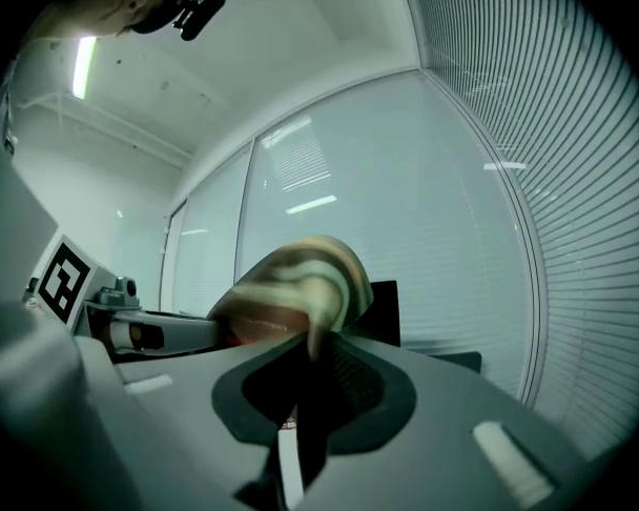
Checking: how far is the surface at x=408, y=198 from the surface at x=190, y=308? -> About 1.527 m, straight-line.
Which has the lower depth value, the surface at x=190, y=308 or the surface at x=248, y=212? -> The surface at x=248, y=212, by the look of it.
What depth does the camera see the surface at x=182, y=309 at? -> That's 1.108 m.
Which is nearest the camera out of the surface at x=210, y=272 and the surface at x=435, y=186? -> Looks like the surface at x=435, y=186.
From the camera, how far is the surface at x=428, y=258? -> I'd say 0.402 m.
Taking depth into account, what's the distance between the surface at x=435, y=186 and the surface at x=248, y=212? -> That's roughly 0.869 m.
